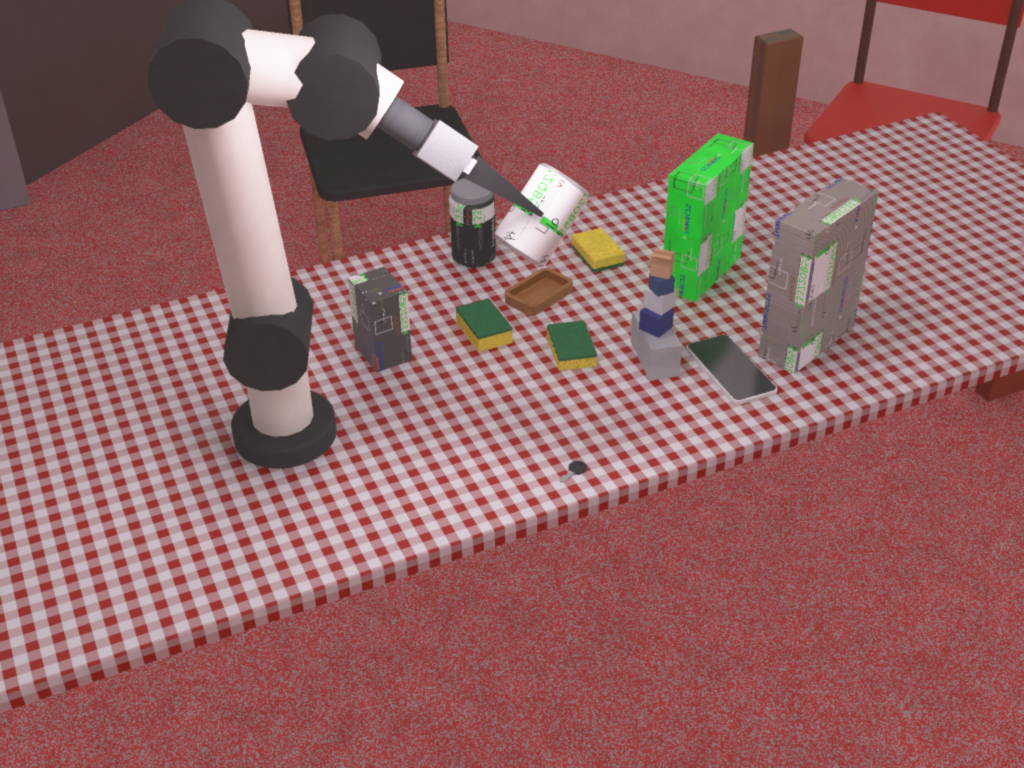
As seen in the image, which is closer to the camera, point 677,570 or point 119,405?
point 119,405

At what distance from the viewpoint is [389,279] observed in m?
1.883

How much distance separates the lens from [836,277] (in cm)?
186.4

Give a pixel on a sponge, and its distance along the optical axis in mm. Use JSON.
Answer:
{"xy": [571, 345], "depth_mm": 1921}

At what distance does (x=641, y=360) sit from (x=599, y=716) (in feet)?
3.084

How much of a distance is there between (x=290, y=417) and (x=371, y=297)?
0.733ft

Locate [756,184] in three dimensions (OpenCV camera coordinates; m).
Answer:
(0.439, -0.358, 2.341)

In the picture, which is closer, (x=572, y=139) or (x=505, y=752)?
(x=505, y=752)

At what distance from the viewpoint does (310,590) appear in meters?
1.573

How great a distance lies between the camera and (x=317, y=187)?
331.0cm

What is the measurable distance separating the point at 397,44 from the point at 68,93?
1395 millimetres

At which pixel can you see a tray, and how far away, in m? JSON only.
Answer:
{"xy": [538, 291], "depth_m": 2.072}

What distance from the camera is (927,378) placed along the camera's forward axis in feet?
6.197

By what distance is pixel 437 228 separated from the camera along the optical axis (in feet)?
13.186

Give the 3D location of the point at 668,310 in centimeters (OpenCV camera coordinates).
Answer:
(22.4, -10.5, 186.9)

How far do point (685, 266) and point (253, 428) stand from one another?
0.713 meters

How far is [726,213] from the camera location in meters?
2.029

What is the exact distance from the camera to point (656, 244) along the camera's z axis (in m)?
2.185

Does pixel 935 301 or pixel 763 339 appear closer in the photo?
pixel 763 339
